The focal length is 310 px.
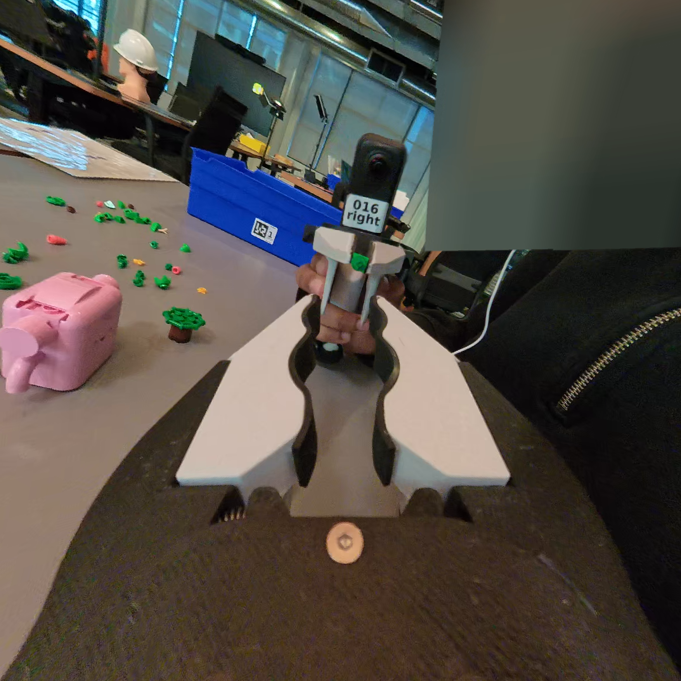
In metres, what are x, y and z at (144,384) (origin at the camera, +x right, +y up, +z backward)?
(-0.124, -0.028, -0.205)

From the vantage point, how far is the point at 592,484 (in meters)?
0.157

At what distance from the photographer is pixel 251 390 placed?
0.085m

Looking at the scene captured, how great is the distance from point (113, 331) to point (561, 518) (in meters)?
0.236

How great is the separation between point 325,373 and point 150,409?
0.500 ft

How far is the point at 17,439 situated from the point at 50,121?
2906mm

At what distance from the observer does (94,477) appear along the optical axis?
0.491 ft

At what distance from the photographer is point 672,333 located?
15.0 centimetres

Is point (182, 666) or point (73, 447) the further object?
point (73, 447)

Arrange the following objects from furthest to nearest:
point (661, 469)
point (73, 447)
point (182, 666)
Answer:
point (73, 447), point (661, 469), point (182, 666)

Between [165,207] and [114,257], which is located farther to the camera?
[165,207]

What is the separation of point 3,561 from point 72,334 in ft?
0.308

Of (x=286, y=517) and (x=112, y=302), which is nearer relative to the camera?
(x=286, y=517)

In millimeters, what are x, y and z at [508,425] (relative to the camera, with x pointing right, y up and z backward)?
(40, -20, -74)

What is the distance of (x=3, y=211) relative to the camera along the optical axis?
0.302m

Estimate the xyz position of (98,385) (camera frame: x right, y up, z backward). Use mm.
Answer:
(-142, -26, -190)

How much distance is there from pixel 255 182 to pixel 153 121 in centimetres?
196.4

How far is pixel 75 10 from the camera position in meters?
4.838

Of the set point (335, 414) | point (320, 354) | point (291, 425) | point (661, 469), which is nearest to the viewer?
point (291, 425)

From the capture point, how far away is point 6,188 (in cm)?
34.0

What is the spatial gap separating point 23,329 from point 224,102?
2366 millimetres

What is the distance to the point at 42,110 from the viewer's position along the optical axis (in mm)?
1813

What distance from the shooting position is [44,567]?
12.0 cm
